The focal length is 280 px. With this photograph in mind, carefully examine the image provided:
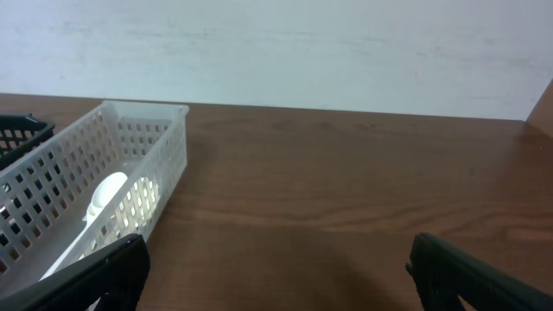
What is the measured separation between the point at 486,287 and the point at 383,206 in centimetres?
31.6

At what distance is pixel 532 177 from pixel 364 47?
0.34 meters

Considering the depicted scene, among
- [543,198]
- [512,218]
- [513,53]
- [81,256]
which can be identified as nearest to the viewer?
[81,256]

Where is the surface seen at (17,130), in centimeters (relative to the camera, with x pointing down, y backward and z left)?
(-2.9, -34.7, 32.0)

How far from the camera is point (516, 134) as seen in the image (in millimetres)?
553

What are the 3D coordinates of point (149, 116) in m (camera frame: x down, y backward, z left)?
(-0.052, -0.380, 0.169)

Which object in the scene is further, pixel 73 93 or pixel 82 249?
pixel 73 93

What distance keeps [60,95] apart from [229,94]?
1.217 feet

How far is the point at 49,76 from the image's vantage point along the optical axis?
0.58 meters

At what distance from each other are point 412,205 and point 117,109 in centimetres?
41.5

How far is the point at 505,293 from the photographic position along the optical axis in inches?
2.28

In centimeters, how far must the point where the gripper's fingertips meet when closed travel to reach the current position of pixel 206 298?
19.3

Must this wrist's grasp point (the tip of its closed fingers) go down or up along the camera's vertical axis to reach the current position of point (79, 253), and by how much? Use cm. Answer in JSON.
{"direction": "down", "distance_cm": 3.2}

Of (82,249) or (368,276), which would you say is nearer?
(82,249)

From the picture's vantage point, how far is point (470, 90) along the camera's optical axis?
569 mm

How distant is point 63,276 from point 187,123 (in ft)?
1.59

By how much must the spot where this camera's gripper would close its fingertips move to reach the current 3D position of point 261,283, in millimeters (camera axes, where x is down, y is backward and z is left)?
(88, -171, 12)

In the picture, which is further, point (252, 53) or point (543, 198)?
point (252, 53)

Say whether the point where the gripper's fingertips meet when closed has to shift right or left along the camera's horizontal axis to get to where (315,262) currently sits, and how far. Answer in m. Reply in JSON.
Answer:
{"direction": "right", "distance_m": 0.043}

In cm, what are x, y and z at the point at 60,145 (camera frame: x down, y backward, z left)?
(-1.0, -31.3, 24.2)

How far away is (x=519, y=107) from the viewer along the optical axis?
0.59 m

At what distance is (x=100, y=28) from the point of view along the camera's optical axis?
0.52 meters

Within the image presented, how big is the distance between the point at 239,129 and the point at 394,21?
34.0cm

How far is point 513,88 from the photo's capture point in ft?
1.85

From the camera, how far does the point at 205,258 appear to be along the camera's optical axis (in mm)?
286

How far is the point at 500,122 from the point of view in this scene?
59.6 centimetres

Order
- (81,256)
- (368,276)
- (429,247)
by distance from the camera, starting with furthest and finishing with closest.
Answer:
(368,276), (81,256), (429,247)
